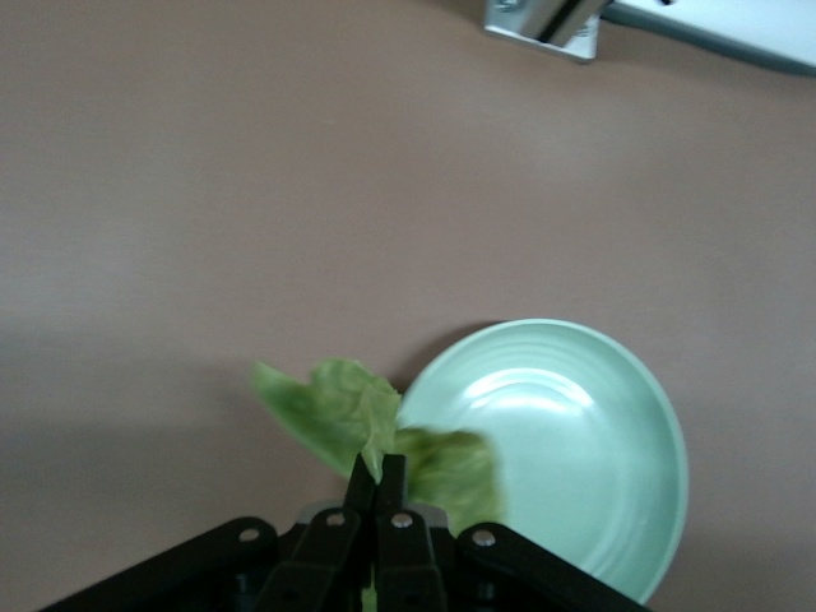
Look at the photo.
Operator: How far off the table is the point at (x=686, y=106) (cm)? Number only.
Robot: 0.0
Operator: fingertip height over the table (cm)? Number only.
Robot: 13.1
